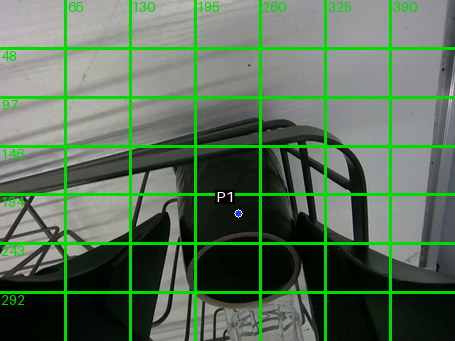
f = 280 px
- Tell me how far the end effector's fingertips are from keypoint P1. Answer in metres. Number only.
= 0.039
